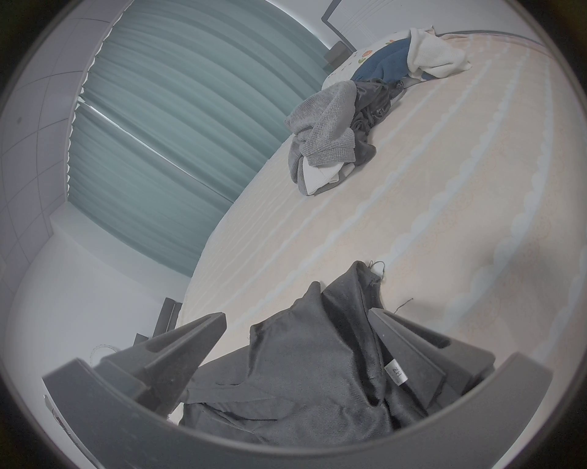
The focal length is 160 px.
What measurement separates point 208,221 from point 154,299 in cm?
154.1

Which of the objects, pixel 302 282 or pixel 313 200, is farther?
pixel 313 200

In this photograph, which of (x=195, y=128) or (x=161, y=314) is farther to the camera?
(x=161, y=314)

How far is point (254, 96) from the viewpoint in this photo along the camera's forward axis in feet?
3.39

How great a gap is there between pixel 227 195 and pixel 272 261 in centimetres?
148.9

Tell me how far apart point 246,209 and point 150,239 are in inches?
78.43

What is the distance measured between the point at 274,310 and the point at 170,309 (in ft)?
8.15

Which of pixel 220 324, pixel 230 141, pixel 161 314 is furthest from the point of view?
pixel 161 314

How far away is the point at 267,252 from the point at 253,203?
41.2 cm

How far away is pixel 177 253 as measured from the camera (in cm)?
193.7

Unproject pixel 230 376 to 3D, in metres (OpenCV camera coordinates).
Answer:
(-0.098, 0.223, 0.189)

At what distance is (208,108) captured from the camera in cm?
101.7

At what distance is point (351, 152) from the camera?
0.704 feet

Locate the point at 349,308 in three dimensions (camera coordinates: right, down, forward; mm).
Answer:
(50, 64, 127)

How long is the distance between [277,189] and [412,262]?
459 millimetres

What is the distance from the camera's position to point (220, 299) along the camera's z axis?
41.3 centimetres

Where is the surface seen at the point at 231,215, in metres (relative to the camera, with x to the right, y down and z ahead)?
(-0.422, -0.136, 1.043)

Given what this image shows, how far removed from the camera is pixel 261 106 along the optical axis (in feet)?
3.58

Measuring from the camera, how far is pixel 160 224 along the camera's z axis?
1.61 meters

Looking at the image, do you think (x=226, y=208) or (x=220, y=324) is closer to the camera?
(x=220, y=324)

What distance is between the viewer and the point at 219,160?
1.32m

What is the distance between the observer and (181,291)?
203.4 cm

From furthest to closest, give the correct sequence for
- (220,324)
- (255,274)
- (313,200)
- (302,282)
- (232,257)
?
(232,257) → (255,274) → (313,200) → (302,282) → (220,324)
